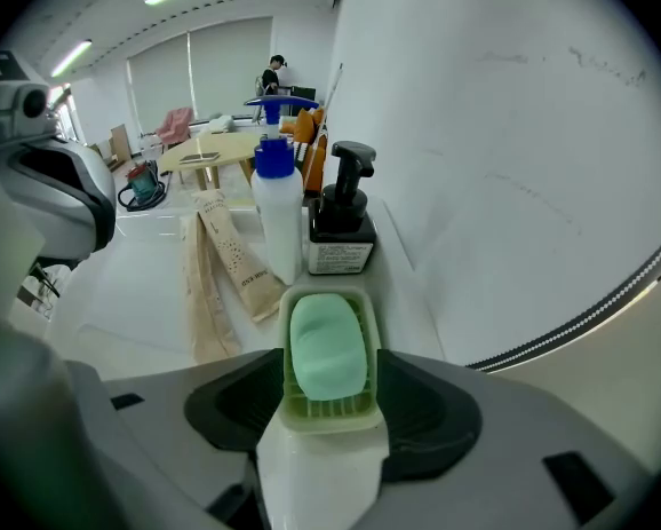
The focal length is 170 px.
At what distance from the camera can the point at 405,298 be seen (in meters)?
0.15

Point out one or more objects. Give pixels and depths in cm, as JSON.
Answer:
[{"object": "soap dish", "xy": [326, 413], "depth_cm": 10.8}, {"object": "blue pump", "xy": [272, 158], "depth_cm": 11.1}, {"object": "dark pump bottle", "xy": [340, 232], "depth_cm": 16.6}]

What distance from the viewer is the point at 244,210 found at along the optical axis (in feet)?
0.77

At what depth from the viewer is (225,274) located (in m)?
0.19

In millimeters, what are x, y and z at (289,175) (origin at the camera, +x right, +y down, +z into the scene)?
(-30, -68, 121)

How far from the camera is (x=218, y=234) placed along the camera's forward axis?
18.5 cm

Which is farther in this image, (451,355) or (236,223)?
(236,223)

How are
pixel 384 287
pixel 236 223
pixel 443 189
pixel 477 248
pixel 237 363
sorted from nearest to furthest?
pixel 237 363, pixel 477 248, pixel 443 189, pixel 384 287, pixel 236 223

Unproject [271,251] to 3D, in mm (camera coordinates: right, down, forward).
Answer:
(-55, -13, 158)

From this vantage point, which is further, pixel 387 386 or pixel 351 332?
pixel 351 332

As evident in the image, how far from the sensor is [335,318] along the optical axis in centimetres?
13.3

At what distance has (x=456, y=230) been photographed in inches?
4.54

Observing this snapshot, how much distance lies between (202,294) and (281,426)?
14.3 centimetres

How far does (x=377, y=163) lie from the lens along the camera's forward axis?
26.6 cm

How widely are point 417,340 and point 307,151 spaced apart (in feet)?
5.20

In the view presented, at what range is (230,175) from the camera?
6.753ft

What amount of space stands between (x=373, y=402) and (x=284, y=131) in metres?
2.82

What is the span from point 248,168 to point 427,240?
1041mm
